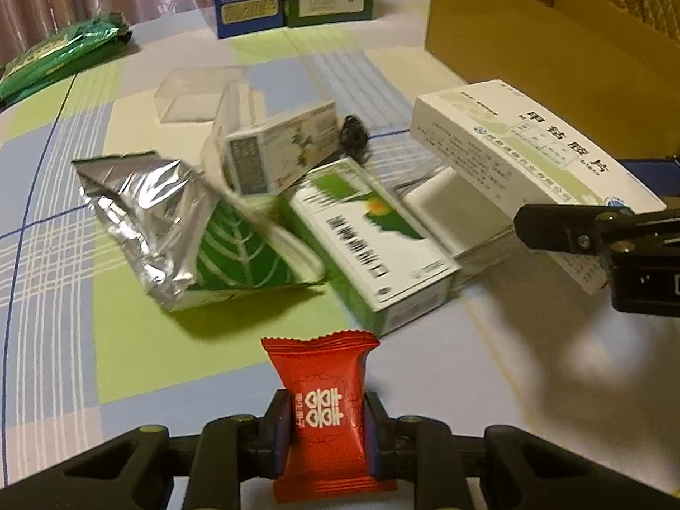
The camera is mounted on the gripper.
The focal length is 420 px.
(1) need width of the smaller box at (x=386, y=266)
(Unit: cm)
Solution: approximately 6.1 centimetres
(2) How far back from the lens is the red candy packet, in cm?
Solution: approximately 14.4 centimetres
